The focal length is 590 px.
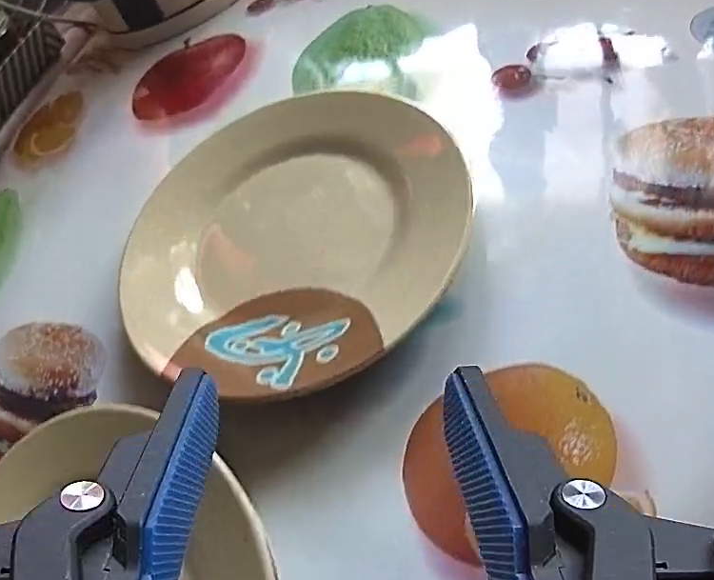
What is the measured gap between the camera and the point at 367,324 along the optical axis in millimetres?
190

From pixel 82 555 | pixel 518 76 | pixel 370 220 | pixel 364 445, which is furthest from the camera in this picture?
pixel 518 76

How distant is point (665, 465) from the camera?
5.94 inches

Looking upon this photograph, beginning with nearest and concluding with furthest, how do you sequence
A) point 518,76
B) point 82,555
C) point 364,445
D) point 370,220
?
point 82,555 < point 364,445 < point 370,220 < point 518,76

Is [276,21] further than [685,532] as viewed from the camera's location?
Yes

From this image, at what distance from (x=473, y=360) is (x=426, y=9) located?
215mm

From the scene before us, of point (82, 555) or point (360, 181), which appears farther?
point (360, 181)

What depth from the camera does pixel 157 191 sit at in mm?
258

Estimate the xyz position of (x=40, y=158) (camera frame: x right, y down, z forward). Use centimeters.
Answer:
(-21.7, -8.6, 35.1)

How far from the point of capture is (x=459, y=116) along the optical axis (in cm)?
25.0

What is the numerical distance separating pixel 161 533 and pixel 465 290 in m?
0.147

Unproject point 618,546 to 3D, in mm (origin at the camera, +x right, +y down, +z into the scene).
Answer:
(35, 35, 68)

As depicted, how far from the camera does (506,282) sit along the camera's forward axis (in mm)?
200

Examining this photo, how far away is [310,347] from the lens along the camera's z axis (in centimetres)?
19.3

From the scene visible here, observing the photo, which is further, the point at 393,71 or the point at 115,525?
the point at 393,71

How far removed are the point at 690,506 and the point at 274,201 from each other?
0.643 feet

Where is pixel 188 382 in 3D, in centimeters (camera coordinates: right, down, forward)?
(-3.3, 1.9, 11.2)

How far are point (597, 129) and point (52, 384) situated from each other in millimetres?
264

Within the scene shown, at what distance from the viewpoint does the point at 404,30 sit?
299mm

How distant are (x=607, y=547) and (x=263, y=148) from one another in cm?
22.8

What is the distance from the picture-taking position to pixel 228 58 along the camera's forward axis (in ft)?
1.113

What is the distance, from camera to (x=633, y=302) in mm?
181

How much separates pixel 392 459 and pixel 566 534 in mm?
106
